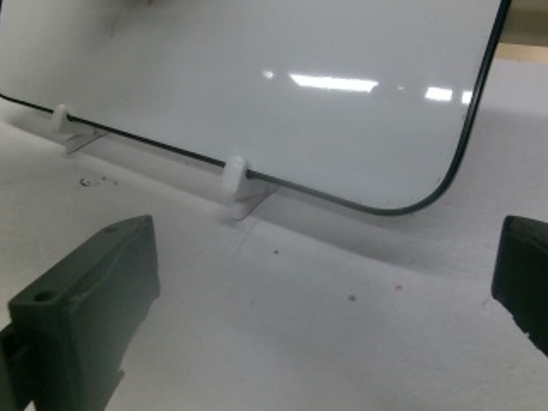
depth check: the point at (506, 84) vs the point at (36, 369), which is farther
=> the point at (506, 84)
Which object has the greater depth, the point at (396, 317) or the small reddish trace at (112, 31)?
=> the small reddish trace at (112, 31)
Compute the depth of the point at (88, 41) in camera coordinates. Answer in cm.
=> around 27.2 centimetres
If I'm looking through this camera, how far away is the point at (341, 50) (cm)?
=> around 17.5 centimetres
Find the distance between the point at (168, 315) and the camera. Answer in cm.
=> around 17.2 centimetres
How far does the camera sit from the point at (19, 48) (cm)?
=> around 31.8 centimetres
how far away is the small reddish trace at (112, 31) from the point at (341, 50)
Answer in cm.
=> around 17.2 centimetres
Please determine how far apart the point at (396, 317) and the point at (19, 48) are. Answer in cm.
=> around 35.8 centimetres
